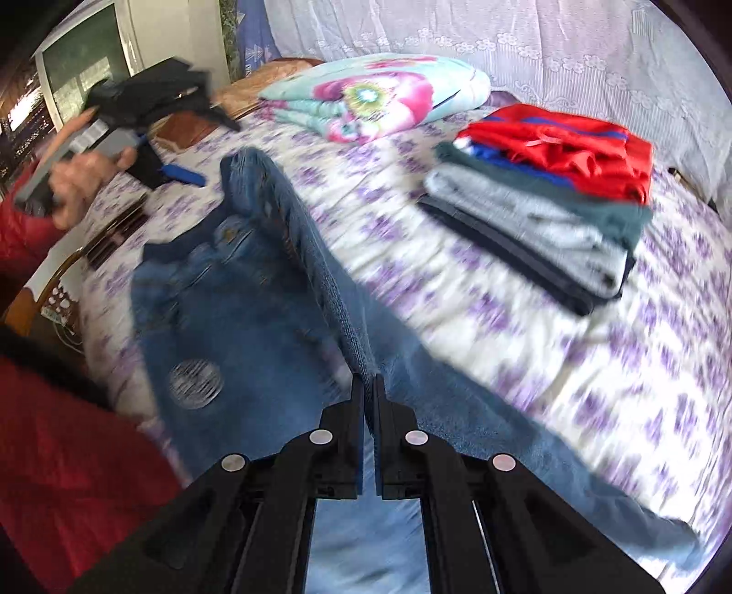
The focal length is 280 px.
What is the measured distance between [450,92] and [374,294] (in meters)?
0.54

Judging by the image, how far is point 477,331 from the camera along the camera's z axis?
25.4 cm

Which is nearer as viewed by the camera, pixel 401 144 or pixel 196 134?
pixel 401 144

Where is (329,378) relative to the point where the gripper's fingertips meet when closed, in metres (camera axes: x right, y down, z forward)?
(-0.031, 0.015, 0.082)

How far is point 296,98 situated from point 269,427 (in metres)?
0.67

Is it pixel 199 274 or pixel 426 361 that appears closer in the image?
pixel 426 361

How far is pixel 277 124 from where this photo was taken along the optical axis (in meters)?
0.58

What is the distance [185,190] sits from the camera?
433mm

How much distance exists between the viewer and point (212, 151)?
52.4 cm

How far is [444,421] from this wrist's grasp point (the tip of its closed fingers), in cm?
9.7

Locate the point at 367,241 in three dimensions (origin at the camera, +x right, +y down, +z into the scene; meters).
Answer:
(-0.001, -0.083, 0.333)

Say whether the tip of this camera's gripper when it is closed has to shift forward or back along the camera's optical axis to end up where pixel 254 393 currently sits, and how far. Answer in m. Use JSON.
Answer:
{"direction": "forward", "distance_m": 0.076}

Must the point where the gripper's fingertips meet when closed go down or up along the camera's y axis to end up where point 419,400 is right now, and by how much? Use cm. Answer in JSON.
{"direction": "down", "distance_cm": 3.1}

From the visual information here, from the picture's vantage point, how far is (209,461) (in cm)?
17.6

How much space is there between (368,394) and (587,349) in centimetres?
27.1

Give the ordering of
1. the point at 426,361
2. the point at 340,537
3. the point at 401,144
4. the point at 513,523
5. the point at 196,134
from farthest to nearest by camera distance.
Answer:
the point at 196,134
the point at 401,144
the point at 426,361
the point at 340,537
the point at 513,523

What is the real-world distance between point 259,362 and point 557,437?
0.27 meters

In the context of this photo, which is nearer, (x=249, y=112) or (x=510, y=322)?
(x=510, y=322)

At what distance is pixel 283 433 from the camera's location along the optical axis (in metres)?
0.19

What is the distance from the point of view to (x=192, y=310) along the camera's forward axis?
25.2 centimetres

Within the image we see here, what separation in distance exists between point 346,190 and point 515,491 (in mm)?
418

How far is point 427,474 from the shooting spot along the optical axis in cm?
6.4

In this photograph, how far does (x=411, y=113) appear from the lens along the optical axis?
43.9cm

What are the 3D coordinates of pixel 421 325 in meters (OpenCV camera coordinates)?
(0.050, 0.013, 0.262)

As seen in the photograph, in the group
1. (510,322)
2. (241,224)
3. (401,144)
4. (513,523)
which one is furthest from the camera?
(401,144)

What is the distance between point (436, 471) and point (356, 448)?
0.081 feet

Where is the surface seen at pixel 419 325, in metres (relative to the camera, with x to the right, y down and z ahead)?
(0.049, 0.013, 0.262)
